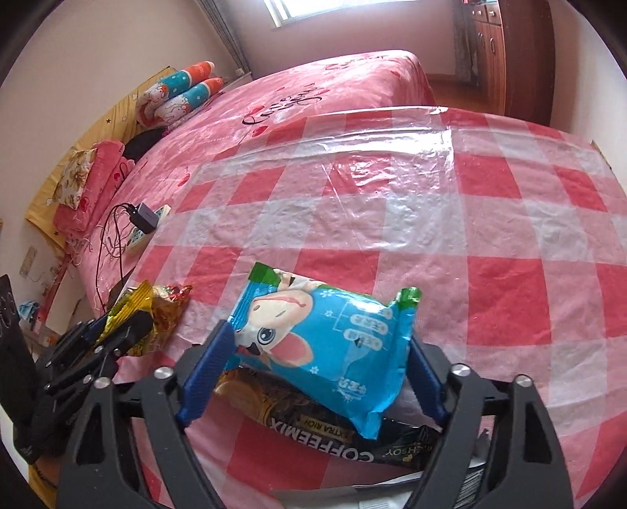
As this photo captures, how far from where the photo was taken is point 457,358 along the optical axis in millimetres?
100

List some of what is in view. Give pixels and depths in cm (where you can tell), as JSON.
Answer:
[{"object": "clear plastic sheet", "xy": [392, 183]}, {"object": "dark coffee-mix sachet", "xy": [321, 426], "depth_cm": 9.4}, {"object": "blue cartoon-printed packet", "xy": [325, 345], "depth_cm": 9.5}]

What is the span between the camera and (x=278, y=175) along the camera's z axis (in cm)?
24.5

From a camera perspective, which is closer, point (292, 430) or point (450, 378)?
point (450, 378)

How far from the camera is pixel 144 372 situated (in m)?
0.161

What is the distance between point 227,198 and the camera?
0.256 metres

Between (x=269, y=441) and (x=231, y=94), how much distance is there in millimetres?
1924

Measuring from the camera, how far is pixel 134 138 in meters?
1.267

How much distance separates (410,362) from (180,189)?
71.3 cm

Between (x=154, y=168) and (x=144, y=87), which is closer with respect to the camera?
(x=154, y=168)

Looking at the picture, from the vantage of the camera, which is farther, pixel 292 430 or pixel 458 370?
pixel 292 430

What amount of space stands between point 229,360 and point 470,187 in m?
0.203

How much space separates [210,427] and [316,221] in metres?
0.170

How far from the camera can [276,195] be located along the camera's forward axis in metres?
0.224

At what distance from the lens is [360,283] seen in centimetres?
14.5

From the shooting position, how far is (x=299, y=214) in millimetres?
198

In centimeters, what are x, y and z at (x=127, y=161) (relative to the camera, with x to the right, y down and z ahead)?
(-128.8, -67.0, 116.7)

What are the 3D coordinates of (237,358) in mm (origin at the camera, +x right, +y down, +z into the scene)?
(-42, 53, 116)
